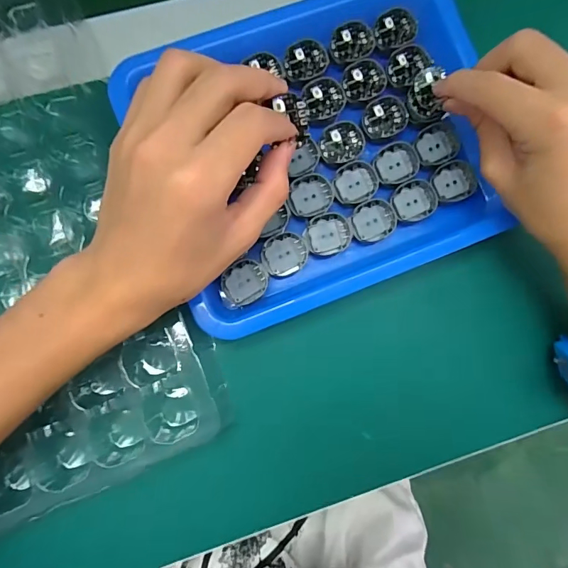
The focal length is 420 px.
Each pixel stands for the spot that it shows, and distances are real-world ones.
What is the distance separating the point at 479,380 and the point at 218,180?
0.222 metres

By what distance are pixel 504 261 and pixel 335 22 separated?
0.189 m

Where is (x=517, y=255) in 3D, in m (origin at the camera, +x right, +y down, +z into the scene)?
(0.155, -0.019, 0.281)

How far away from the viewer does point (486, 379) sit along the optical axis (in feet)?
0.929

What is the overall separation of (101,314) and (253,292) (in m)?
0.092

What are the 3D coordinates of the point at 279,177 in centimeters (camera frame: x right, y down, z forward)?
(-0.2, -5.1, 20.4)

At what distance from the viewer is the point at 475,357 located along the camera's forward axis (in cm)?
28.6

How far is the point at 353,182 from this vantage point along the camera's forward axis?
0.878ft

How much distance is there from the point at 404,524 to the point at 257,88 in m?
0.356

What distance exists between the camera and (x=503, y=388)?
0.917ft

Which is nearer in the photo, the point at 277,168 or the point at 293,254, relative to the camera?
the point at 277,168

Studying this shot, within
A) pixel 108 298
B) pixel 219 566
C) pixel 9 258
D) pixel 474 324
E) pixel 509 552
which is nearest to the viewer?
pixel 108 298

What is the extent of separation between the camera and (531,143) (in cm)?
20.5

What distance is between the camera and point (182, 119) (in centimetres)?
17.1

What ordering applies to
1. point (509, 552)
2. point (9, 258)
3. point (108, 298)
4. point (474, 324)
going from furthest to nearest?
point (509, 552), point (474, 324), point (9, 258), point (108, 298)

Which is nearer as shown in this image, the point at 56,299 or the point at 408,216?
the point at 56,299

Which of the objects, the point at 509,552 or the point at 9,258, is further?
the point at 509,552

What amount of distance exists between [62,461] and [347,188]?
0.770 feet

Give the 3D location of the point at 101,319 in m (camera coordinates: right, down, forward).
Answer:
(-0.083, 0.016, 0.193)

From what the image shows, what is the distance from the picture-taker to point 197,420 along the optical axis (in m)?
0.254

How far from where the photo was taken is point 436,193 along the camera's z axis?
271 millimetres

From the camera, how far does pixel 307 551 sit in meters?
0.345

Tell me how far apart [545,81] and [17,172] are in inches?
11.67
